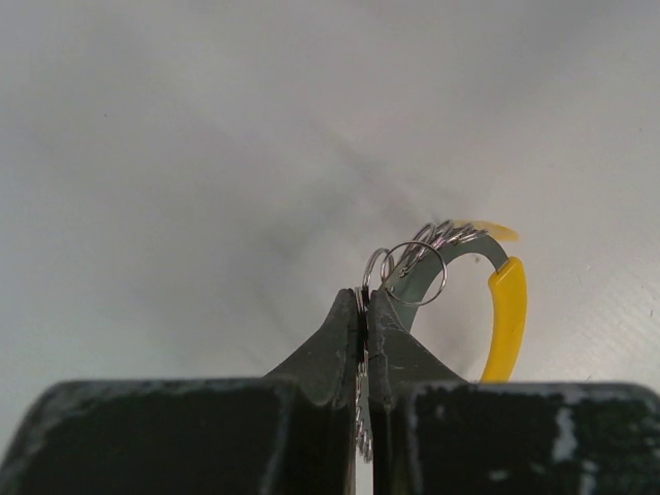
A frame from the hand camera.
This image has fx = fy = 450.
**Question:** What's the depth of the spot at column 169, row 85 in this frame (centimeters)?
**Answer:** About 28.8 cm

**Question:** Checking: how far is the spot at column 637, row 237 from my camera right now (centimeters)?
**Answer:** About 24.1 cm

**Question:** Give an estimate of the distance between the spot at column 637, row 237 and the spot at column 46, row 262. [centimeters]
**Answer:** About 35.3 cm

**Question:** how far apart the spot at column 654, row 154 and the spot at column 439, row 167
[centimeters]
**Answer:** About 12.7 cm

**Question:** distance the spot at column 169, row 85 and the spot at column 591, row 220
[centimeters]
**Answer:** About 27.0 cm

